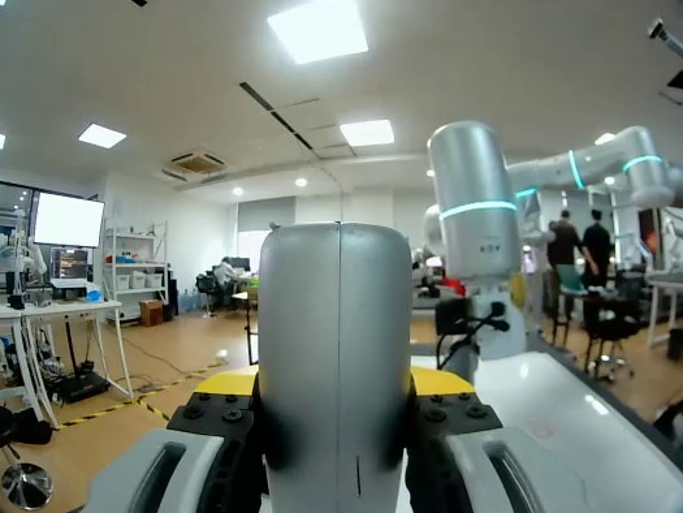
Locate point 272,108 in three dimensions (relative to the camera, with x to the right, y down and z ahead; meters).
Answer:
(-0.725, -1.553, 2.541)

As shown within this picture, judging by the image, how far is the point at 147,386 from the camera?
166.5 centimetres

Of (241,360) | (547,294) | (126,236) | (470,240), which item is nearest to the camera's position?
(470,240)

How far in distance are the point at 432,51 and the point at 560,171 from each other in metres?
1.811

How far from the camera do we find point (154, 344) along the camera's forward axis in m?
2.699

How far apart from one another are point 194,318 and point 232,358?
2225 mm

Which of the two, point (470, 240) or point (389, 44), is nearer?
point (470, 240)

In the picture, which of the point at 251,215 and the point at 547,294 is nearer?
the point at 547,294

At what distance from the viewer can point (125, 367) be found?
4.475 ft

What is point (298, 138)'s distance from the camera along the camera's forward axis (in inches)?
131.25

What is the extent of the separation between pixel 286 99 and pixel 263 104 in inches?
10.08

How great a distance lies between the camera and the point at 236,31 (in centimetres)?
136.8

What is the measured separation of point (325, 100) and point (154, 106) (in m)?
1.828

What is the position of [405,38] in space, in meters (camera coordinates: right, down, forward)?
(0.485, -1.637, 1.555)

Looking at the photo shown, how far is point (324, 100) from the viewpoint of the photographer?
2477 millimetres

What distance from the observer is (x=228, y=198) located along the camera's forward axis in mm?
5377

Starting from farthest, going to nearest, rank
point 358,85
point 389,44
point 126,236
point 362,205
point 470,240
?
point 362,205 > point 126,236 > point 358,85 > point 389,44 > point 470,240

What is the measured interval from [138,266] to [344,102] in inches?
152.52

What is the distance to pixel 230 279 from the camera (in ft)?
16.038

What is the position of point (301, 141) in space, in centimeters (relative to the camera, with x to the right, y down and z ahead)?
(-53.2, -152.1, 339.6)

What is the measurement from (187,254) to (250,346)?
3428mm

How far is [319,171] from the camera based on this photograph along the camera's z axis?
4.355 m

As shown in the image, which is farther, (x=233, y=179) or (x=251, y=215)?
(x=251, y=215)
